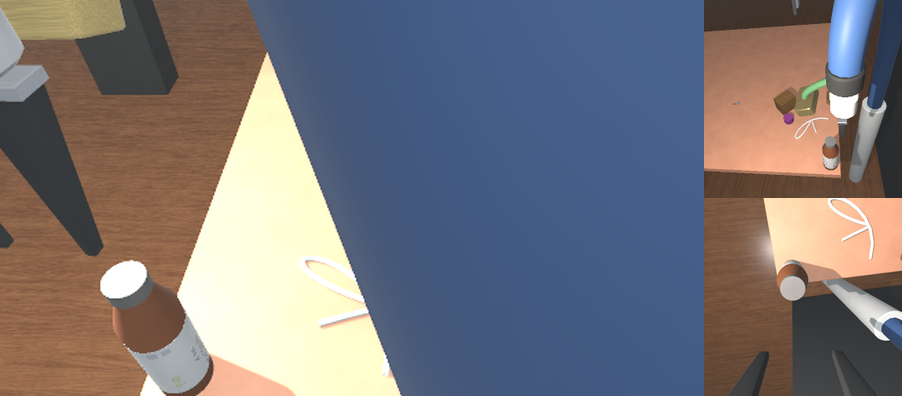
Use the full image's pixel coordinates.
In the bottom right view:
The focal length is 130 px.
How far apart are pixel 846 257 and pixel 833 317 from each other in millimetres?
524

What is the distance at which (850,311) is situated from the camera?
80.4cm

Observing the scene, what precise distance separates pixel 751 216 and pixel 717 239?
305mm

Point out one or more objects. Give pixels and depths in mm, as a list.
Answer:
- bottle (792, 281): 151 mm

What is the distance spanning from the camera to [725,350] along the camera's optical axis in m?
1.254

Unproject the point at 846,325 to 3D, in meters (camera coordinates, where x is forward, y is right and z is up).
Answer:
(0.666, 0.224, -0.149)

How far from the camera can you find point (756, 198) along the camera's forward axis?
87.1cm

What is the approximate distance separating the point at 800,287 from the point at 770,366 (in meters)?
1.460

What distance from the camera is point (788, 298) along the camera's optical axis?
157 mm

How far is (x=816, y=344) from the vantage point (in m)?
0.561

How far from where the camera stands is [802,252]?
27.9 centimetres

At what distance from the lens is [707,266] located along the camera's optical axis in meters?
0.988

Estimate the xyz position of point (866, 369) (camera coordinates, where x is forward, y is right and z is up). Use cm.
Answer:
(42.8, 20.8, -23.7)

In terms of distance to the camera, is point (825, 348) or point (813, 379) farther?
point (825, 348)

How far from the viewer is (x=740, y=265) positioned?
1006mm

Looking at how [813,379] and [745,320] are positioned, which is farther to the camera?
[745,320]

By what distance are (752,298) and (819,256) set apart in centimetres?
95.0

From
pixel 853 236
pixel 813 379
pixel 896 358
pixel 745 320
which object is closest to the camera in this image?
pixel 853 236
